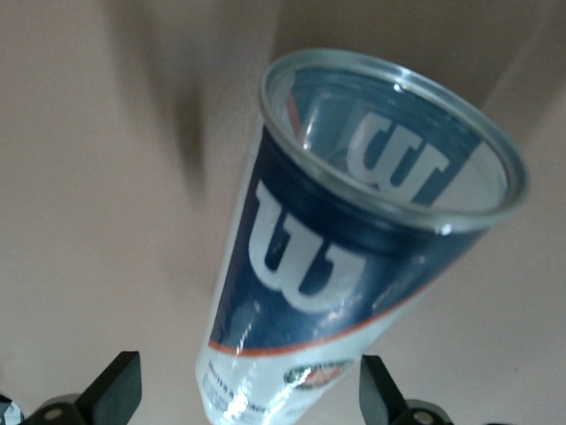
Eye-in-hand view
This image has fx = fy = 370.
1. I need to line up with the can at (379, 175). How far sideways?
4.7 cm right
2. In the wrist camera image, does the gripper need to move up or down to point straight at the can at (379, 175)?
up
